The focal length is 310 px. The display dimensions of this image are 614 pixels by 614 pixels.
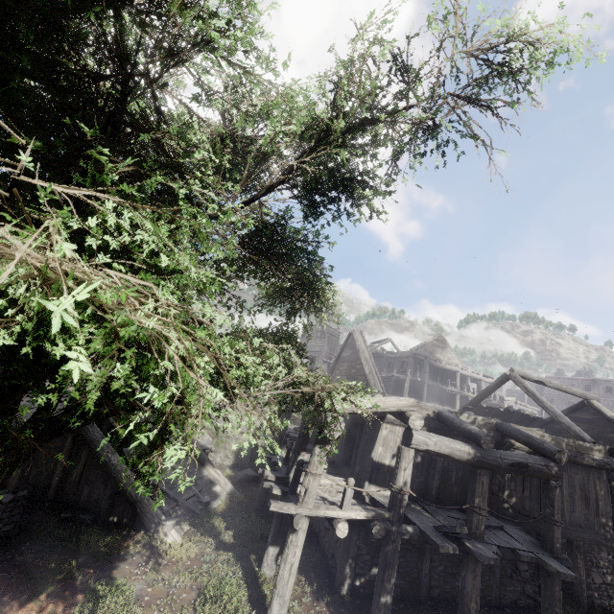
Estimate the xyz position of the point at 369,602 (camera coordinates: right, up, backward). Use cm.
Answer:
(177, -830, -864)

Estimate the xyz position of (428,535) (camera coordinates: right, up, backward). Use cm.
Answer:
(291, -549, -737)

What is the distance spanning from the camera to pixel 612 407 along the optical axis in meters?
43.0

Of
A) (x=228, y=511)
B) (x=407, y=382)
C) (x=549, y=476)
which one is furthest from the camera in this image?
(x=407, y=382)

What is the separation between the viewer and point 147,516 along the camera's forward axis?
1041cm

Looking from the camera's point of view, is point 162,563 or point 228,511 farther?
point 228,511

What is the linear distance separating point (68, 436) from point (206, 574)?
7.52 metres

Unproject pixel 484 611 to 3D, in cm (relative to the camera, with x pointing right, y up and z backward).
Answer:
(533, -917, -924)

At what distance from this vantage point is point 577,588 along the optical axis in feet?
33.6

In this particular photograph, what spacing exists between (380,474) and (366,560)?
94.8 inches

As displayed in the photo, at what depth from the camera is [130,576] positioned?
27.1 feet

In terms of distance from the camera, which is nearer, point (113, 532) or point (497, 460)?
point (497, 460)

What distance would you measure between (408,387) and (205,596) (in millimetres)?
25524

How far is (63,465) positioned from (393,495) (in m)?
12.0

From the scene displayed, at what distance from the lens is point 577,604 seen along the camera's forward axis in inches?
398

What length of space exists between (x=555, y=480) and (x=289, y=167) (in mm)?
11009

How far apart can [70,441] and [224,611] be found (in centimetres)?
854

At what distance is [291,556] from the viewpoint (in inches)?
285

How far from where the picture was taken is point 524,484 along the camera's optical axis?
35.4ft

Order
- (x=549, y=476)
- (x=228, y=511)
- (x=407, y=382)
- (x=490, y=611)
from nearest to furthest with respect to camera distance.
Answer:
1. (x=549, y=476)
2. (x=490, y=611)
3. (x=228, y=511)
4. (x=407, y=382)

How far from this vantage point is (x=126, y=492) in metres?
10.8

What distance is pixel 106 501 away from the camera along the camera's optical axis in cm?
1082
